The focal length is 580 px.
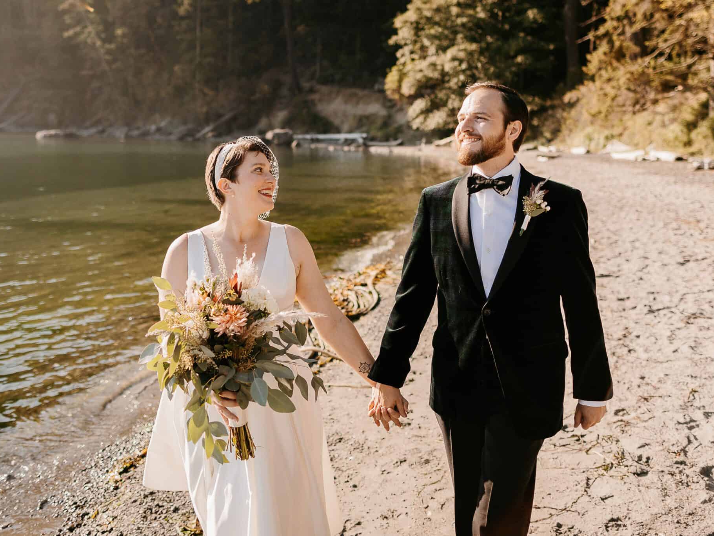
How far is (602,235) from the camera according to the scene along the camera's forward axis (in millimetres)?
9743

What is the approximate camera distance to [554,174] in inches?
721

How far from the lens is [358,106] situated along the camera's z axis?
147 ft

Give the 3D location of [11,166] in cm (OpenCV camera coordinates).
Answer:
(-1647, -484, 2824)

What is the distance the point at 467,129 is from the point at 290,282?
1.12m

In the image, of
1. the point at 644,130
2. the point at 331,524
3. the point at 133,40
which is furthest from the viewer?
the point at 133,40

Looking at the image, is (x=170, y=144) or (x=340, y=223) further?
(x=170, y=144)

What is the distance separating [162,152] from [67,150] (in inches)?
262

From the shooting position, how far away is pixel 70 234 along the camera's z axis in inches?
541

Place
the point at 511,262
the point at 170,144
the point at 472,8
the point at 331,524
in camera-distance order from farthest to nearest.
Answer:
the point at 170,144 > the point at 472,8 > the point at 331,524 > the point at 511,262

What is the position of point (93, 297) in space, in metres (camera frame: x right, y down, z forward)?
(-4.07, 0.45, 9.12)

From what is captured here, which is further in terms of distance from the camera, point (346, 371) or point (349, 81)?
point (349, 81)

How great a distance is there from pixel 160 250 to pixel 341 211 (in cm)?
561

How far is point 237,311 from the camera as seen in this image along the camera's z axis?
2205mm

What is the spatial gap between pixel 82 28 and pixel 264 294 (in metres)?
69.6

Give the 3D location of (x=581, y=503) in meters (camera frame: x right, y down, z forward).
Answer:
(1.31, 1.37, 3.34)

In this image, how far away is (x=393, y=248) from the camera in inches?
456

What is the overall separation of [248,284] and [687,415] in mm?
3453

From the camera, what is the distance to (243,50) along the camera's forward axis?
5313cm

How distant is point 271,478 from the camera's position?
2.63 meters

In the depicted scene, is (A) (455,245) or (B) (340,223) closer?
(A) (455,245)

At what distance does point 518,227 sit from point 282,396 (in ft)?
3.87

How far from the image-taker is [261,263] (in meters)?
2.88
